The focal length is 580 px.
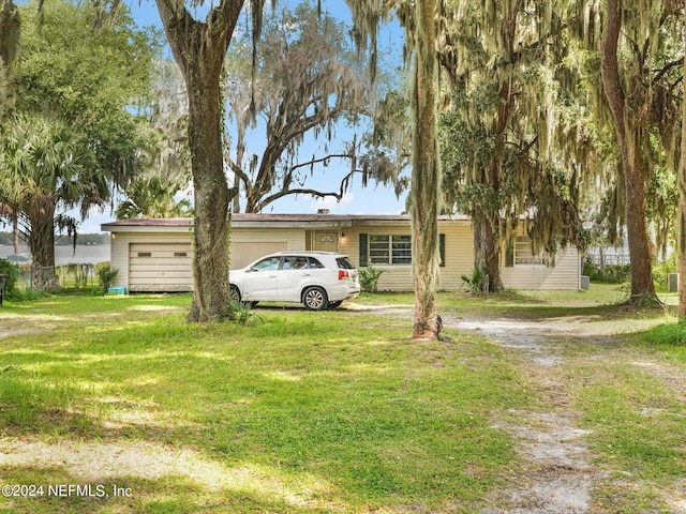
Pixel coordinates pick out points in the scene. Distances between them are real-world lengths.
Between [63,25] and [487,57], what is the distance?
52.6 ft

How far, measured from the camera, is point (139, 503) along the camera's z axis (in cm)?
318

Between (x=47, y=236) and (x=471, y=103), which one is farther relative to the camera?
(x=47, y=236)

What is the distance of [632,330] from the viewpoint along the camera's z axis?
10859 mm

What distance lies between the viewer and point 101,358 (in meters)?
7.77

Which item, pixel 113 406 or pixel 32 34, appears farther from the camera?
pixel 32 34

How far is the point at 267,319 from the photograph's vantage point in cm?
1163

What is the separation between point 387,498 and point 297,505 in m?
0.54

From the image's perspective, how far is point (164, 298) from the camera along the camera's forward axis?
18.6 metres

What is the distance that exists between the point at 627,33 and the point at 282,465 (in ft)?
45.8

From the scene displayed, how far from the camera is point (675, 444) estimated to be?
438cm

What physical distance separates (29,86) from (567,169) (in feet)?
62.2

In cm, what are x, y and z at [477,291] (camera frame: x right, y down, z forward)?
(446, 116, 1916)

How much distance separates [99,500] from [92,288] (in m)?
19.7

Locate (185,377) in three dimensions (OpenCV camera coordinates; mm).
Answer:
(-1787, 1372, 6574)

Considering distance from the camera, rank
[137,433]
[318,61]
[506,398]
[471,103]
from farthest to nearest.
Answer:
[318,61], [471,103], [506,398], [137,433]

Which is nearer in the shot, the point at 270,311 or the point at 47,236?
the point at 270,311

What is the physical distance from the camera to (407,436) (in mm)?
4484

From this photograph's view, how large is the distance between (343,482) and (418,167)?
598 centimetres

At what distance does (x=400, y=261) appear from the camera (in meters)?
21.9

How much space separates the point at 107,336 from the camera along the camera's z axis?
9.67 m

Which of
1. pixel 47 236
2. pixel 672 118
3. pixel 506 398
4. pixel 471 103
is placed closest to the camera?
pixel 506 398

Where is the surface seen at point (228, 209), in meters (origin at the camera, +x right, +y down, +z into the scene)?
(-2.24, -0.94, 11.35)
